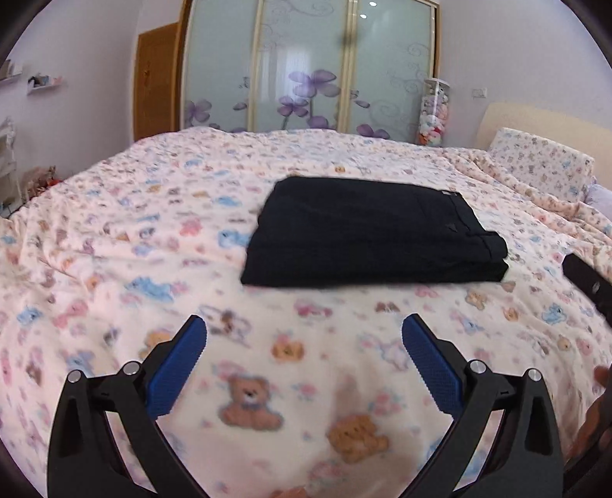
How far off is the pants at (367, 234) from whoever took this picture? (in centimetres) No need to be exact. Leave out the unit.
24
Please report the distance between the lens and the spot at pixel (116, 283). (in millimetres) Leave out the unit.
167
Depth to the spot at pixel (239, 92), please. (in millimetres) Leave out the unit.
1815
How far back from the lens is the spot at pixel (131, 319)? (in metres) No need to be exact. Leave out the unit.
0.14
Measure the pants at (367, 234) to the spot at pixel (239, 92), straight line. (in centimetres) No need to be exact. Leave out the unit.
224
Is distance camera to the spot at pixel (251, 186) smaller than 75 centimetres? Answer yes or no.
Yes
